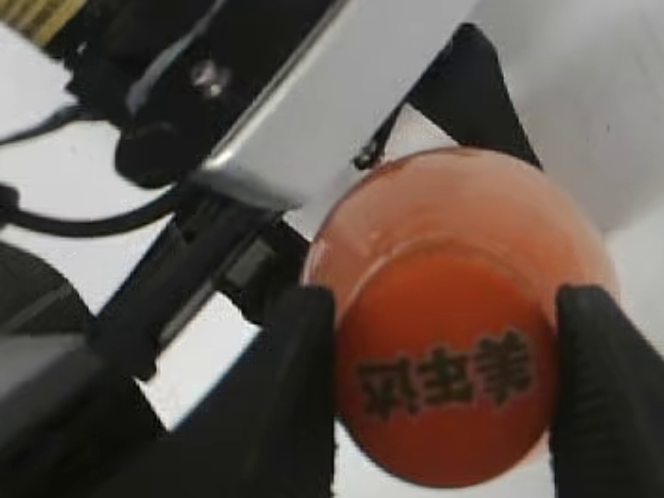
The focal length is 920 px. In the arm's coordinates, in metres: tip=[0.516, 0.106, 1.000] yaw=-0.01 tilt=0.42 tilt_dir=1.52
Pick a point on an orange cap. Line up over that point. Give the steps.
Orange cap: at (444, 391)
Spot straight below the gripper: (448, 359)
Error right in the image ~ -0.001 m
Error up in the image ~ -0.002 m
Image right, in the arm's axes = (cos(yaw), sin(yaw)) = (cos(-0.01), sin(-0.01)) = (1.000, -0.010)
Image up, in the arm's axes = (-sin(yaw), cos(yaw)) = (0.010, 1.000)
Move = error right * image right + error up * image up = -0.001 * (1.000, -0.010) + (-0.002) * (0.010, 1.000) = (-0.001, -0.002) m
Target = tip + move = (0.516, 0.106) + (-0.001, -0.002) = (0.515, 0.104) m
Distance to move = sqrt((-0.001)**2 + (-0.002)**2) = 0.002 m
Lined up to begin with (within 0.02 m)? 0.002 < 0.02, so yes
